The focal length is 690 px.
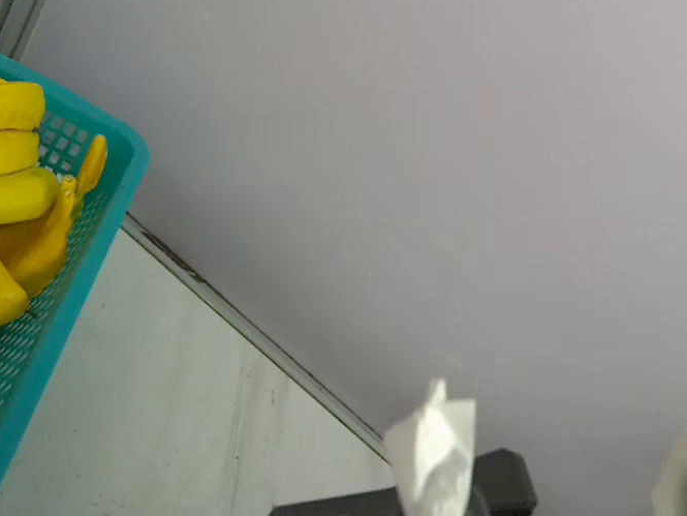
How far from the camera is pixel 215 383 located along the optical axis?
0.639 m

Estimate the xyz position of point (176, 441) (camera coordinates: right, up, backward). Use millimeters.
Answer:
(-122, -124, -587)

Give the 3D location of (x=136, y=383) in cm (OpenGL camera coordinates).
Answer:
(-15.6, -8.5, -59.8)

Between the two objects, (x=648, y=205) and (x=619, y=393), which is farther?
(x=619, y=393)

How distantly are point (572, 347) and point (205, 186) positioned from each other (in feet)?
1.274

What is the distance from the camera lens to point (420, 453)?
91 millimetres

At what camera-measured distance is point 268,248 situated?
0.727m

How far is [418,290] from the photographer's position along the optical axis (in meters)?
0.683

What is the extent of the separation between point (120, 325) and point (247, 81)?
0.225m

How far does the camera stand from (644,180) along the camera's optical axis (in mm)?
558

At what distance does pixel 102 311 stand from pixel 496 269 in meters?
0.338

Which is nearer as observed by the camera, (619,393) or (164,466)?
(164,466)

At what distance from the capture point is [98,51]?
2.311 feet

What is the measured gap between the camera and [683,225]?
1.843 feet

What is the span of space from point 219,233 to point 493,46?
1.109 feet

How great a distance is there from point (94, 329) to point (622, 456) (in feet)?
1.600

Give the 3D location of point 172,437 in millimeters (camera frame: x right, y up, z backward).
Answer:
(-125, -122, -586)

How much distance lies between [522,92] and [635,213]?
13.9 centimetres

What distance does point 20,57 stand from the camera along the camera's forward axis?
2.429ft

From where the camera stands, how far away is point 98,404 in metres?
0.571
